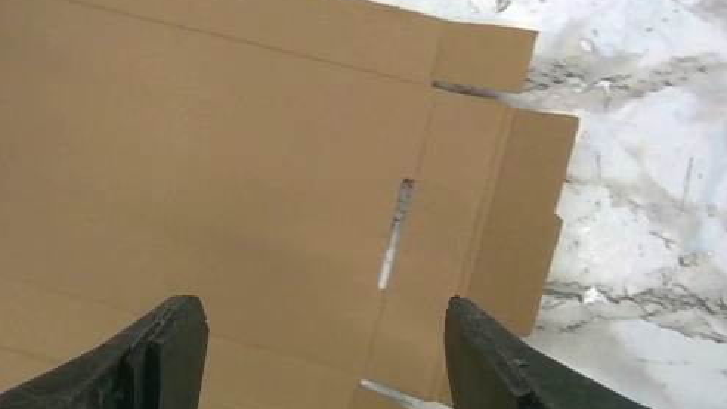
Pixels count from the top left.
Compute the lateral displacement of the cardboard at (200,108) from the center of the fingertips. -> 5.9cm to the left
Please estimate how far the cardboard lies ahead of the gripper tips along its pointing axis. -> Approximately 14.5cm
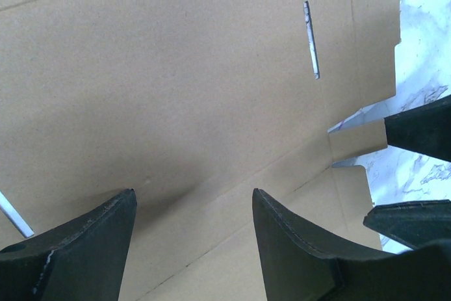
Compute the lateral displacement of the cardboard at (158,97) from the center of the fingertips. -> 1.7cm to the left
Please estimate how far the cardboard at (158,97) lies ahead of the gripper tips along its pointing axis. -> Approximately 3.8cm
